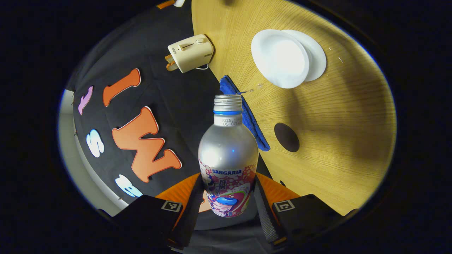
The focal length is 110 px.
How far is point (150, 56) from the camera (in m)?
0.392
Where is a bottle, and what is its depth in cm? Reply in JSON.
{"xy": [228, 152], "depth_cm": 8.9}
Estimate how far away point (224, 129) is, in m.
0.097
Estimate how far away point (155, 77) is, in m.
0.474
